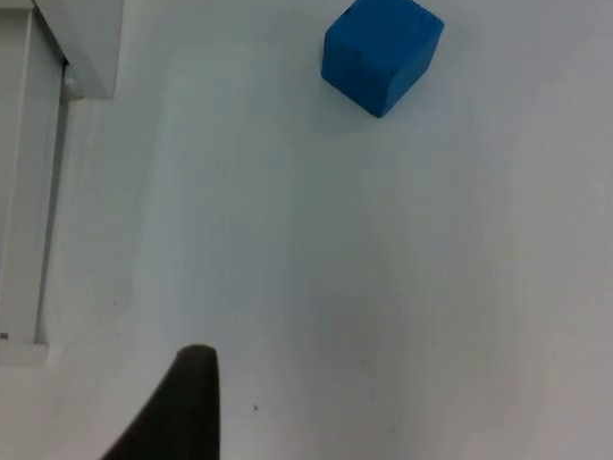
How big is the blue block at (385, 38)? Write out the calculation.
Physical span ≈ 6.6 cm
Opposite edges: (345, 93), (412, 1)
Span in the image = sqrt((412 - 345)^2 + (93 - 1)^2) = 114 px
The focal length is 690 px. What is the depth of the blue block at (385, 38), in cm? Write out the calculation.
Distance from the camera = focal length * physical span / span in the image = 690 * 6.6 / 114 = 39.9 cm
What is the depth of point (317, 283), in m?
0.40
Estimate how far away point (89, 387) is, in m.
0.39
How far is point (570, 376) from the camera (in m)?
0.38
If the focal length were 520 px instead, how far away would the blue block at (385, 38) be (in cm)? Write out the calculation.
Distance from the camera = focal length * physical span / span in the image = 520 * 6.6 / 114 = 30.1 cm
